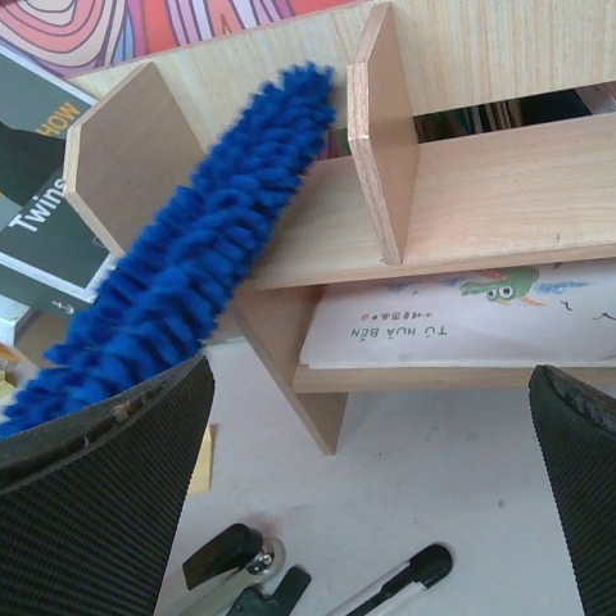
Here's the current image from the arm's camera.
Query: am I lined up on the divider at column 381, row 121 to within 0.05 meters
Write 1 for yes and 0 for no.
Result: 1
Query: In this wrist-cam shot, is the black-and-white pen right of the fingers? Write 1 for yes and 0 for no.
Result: 1
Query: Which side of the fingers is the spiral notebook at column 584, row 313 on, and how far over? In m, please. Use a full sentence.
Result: The TCP must translate sideways to align with the spiral notebook, by 0.159 meters to the right.
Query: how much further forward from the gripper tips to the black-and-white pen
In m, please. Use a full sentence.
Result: The black-and-white pen lies ahead of the gripper tips, along the gripper axis, by 0.023 meters.
